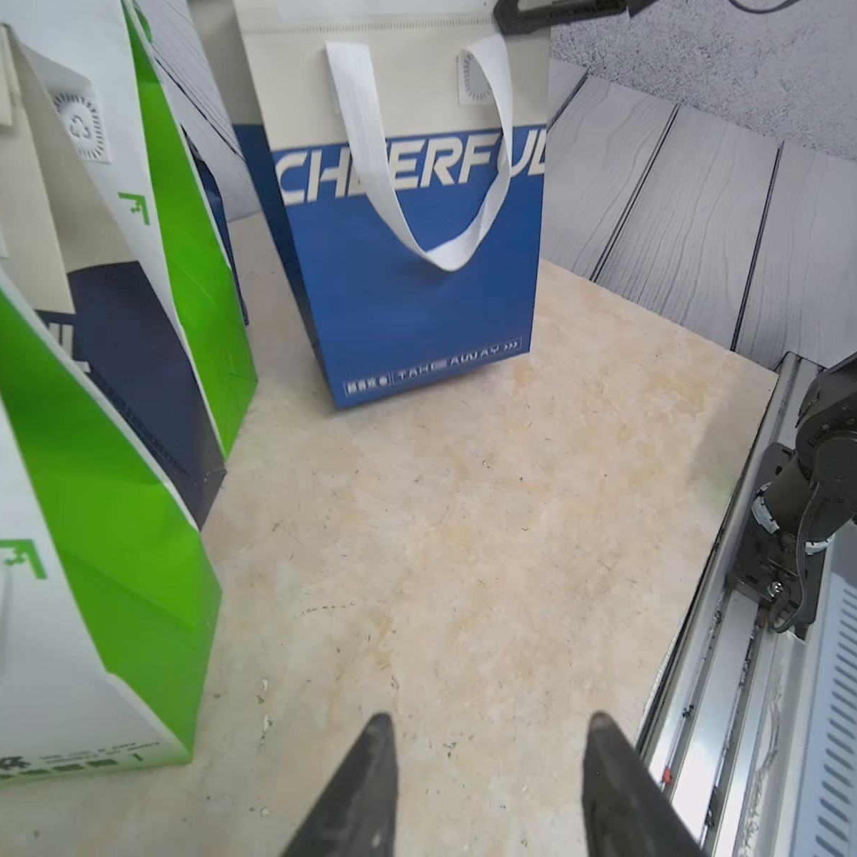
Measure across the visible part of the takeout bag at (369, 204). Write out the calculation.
True size ≈ 20.1 cm
Endpoints: (262, 204), (542, 204)
Apparent size = 542 − 262 = 280 px
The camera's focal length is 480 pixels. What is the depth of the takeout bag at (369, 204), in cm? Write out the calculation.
Distance = focal length × true size / apparent size = 480 × 20.1 / 280 = 34.5 cm
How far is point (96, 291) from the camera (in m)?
0.23
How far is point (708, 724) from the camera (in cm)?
32.7
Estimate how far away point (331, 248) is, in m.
0.32
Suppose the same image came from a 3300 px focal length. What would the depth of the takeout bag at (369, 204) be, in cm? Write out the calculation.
Distance = focal length × true size / apparent size = 3300 × 20.1 / 280 = 236.9 cm
